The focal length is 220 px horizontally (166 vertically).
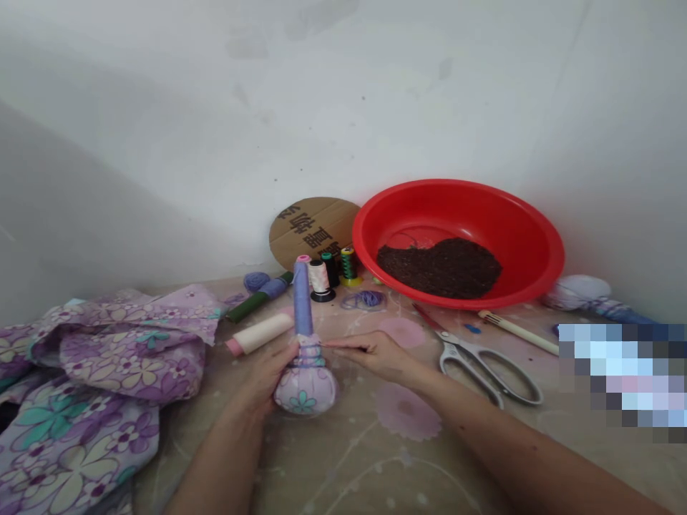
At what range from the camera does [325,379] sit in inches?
10.92

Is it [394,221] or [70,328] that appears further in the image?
[394,221]

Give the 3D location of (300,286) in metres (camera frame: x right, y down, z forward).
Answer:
(-0.075, 0.064, 0.373)

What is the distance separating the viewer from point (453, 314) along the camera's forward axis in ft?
1.566

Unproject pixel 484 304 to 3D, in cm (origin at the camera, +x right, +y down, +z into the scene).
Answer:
(24.3, 10.9, 43.4)

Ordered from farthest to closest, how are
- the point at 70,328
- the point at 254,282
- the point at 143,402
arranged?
1. the point at 254,282
2. the point at 70,328
3. the point at 143,402

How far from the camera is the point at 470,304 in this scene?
431mm

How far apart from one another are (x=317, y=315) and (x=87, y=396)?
1.196 ft

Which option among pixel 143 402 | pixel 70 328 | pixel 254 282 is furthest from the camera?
pixel 254 282

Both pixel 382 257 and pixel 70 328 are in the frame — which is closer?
pixel 70 328

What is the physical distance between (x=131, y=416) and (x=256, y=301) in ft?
0.921

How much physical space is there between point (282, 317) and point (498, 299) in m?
0.395

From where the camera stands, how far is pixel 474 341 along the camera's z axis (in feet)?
1.326

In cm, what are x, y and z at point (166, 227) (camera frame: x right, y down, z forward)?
(-47.3, -10.8, 53.7)

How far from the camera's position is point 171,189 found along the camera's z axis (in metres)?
0.513

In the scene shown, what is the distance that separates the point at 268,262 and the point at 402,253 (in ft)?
1.252

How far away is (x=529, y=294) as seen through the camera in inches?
17.98

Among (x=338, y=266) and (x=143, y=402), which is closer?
(x=143, y=402)

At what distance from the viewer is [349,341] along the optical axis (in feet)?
0.994

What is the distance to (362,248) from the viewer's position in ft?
1.540

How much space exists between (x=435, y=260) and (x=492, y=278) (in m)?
0.122

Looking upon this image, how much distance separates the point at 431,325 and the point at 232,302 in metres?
0.451

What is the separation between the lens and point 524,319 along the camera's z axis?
0.458 metres
